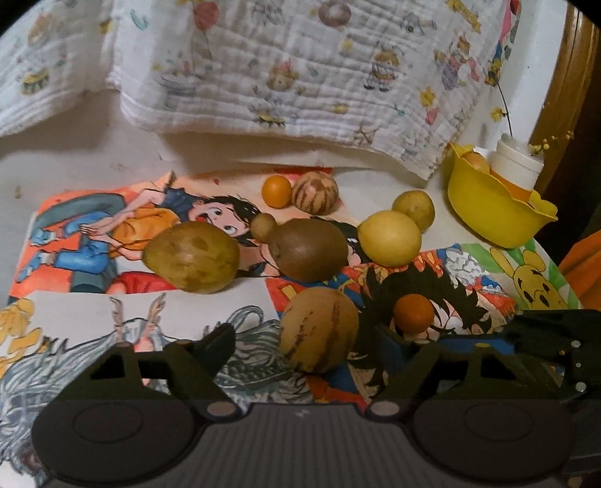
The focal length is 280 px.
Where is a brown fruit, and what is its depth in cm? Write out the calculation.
Location: (308, 250)
Edges: (269, 250), (349, 250)
Apparent size = 349 - 269 = 80 px
Physical size ≈ 6.6 cm
Depth = focal length · physical size / apparent size = 280 · 6.6 / 80 = 23.1 cm
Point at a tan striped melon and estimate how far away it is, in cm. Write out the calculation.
Location: (319, 329)
Edges: (280, 325), (357, 335)
Apparent size = √((357 - 280)² + (335 - 325)²) = 78 px
Physical size ≈ 4.6 cm
Depth = focal length · physical size / apparent size = 280 · 4.6 / 78 = 16.5 cm
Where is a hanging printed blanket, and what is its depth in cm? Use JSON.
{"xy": [301, 64], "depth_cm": 22.2}
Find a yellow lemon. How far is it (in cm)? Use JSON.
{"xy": [390, 238], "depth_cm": 24.6}
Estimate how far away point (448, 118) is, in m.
0.320
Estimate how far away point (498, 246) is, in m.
0.371
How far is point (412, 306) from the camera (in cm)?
20.3
